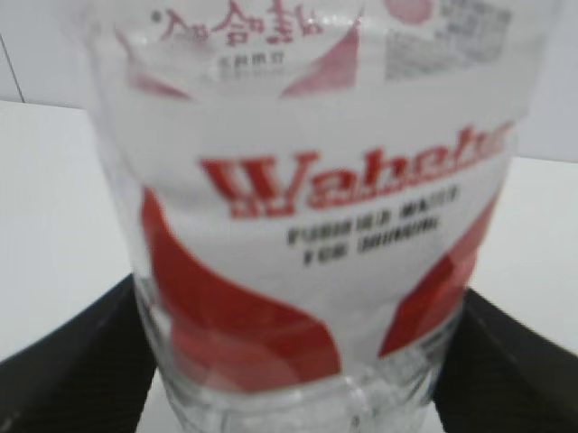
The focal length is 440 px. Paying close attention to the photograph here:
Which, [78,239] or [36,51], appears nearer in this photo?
[78,239]

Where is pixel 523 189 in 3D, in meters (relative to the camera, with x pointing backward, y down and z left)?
(-0.283, -0.006, -0.147)

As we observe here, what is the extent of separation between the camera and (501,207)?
270 millimetres

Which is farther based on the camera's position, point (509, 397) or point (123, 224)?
point (123, 224)

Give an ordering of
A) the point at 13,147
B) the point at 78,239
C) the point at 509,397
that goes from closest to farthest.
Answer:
the point at 509,397
the point at 78,239
the point at 13,147

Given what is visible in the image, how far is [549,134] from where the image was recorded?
12.68 inches

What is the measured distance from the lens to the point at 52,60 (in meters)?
0.401

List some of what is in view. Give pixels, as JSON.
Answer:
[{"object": "bottle", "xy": [308, 208]}]

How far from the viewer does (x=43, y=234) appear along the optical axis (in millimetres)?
262

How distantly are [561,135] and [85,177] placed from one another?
33.9 cm

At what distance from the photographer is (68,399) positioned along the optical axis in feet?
0.234

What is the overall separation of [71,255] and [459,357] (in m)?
0.219

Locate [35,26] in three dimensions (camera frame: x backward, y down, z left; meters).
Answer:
(-0.386, -0.150, 0.221)

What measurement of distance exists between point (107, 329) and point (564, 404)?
0.078 metres

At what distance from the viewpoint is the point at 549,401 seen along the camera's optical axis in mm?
62

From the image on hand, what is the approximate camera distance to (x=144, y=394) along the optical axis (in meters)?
0.107

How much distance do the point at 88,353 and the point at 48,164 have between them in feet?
0.963

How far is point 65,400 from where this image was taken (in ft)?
0.231
